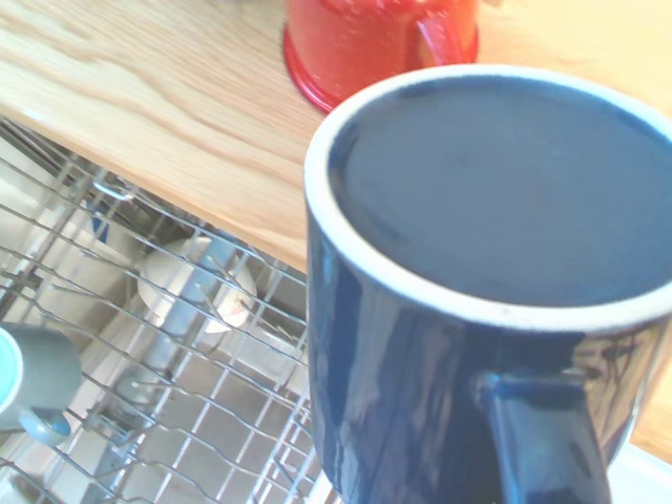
From the camera's point of view, is pixel (151, 91) or pixel (8, 441) farther away? -> pixel (8, 441)
Looking at this photo, what's the depth of pixel (123, 450) in m? A rough figure will do. -> 0.52 metres
Give me the range from the camera to pixel (66, 20). Measure in m. A rough figure will do. -> 0.30 metres
